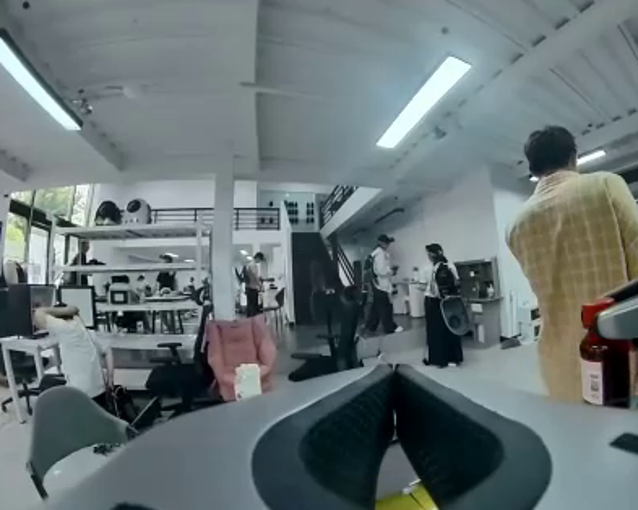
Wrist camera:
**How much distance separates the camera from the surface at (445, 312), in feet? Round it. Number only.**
8

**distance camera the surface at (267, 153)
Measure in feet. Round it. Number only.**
10

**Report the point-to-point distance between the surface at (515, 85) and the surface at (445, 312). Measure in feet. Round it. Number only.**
8

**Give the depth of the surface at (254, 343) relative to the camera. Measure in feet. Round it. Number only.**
8

